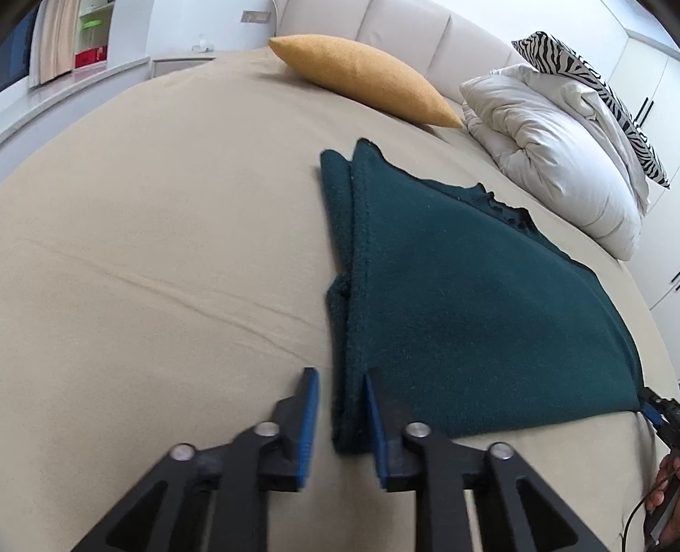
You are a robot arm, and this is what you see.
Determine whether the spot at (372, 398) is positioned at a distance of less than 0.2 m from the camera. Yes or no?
yes

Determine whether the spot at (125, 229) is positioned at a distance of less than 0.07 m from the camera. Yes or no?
no

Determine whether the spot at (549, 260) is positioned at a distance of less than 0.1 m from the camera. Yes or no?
no

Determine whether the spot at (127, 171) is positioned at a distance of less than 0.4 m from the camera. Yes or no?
yes

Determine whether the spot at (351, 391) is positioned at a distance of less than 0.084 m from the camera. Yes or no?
no

